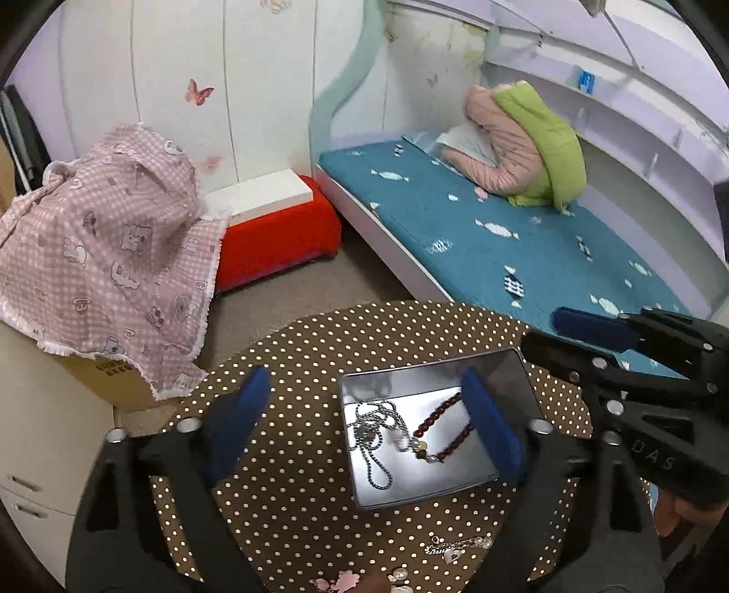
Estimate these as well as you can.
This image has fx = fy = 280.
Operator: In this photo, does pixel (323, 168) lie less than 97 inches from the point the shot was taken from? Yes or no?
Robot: yes
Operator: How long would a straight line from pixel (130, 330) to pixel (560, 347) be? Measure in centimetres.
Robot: 75.5 centimetres
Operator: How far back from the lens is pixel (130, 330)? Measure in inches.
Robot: 19.1 inches
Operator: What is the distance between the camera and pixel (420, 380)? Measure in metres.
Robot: 0.213 metres
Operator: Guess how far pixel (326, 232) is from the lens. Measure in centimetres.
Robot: 123.1 centimetres
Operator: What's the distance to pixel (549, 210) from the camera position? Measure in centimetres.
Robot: 106.9 centimetres
